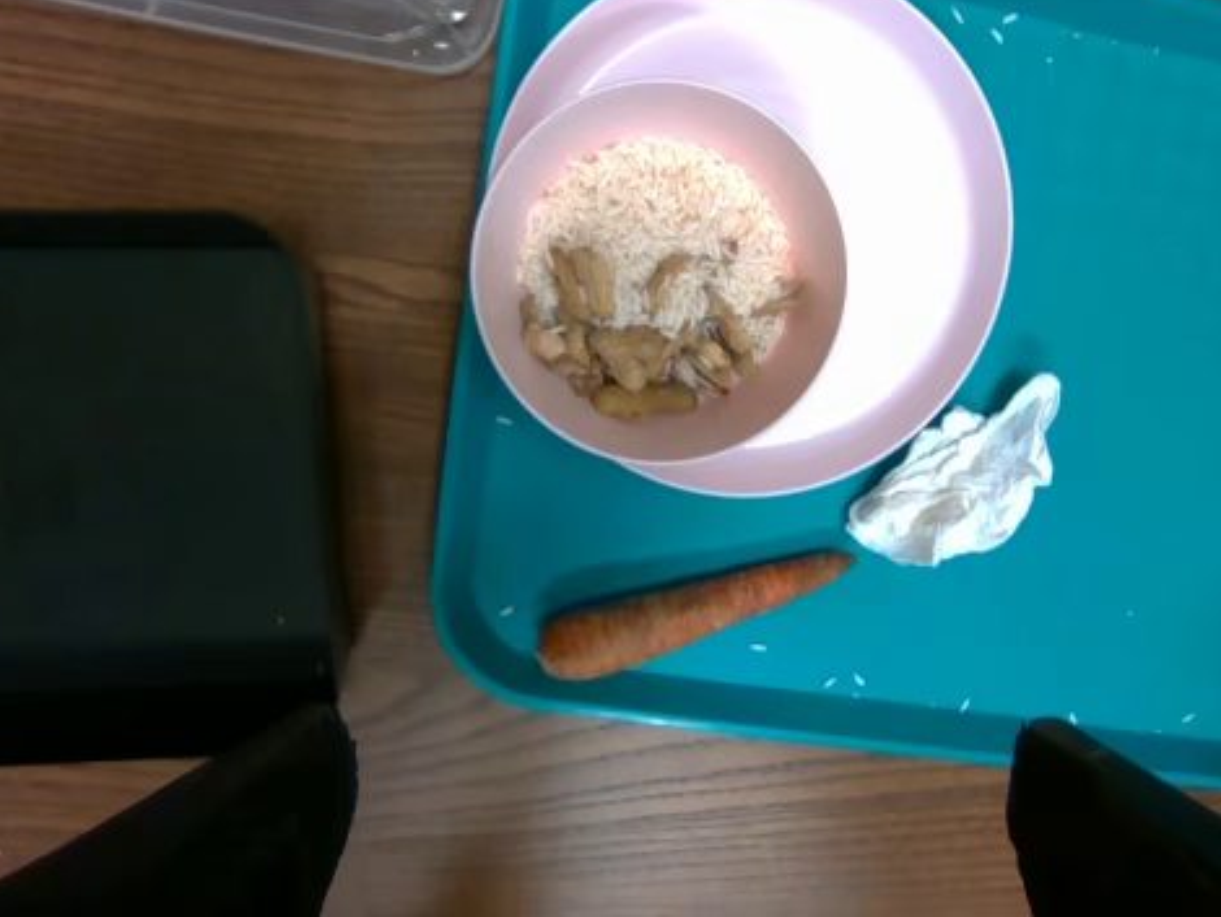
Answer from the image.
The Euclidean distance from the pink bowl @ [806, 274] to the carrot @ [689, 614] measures 133 mm.
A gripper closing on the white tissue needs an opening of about 49 mm.
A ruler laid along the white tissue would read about 91 mm.
